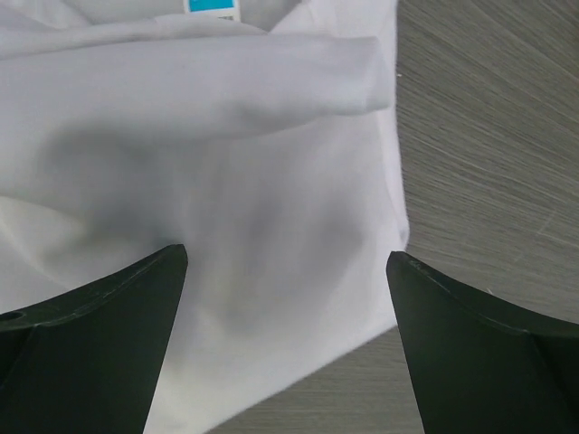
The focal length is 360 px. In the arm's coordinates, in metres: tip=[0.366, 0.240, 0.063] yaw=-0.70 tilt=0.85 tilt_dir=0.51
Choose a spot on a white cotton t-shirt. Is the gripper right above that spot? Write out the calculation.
White cotton t-shirt: at (238, 142)
Going straight down, the gripper lands at: (265, 248)
Offset right in the image ≈ -0.013 m
Offset up in the image ≈ 0.050 m
Image right, in the arm's axes = (cos(yaw), sin(yaw)) = (cos(-0.70), sin(-0.70)) = (0.765, -0.644)
Image up, in the arm's axes = (-sin(yaw), cos(yaw)) = (0.644, 0.765)
Move = offset right × image right + offset up × image up = -0.013 × (0.765, -0.644) + 0.050 × (0.644, 0.765) = (0.022, 0.047) m
New position = tip + move = (0.366, 0.240) + (0.022, 0.047) = (0.388, 0.287) m
Length of the move = √(0.022² + 0.047²) = 0.052 m
Lined up (within 0.02 m)? 0.052 ≥ 0.02, so no
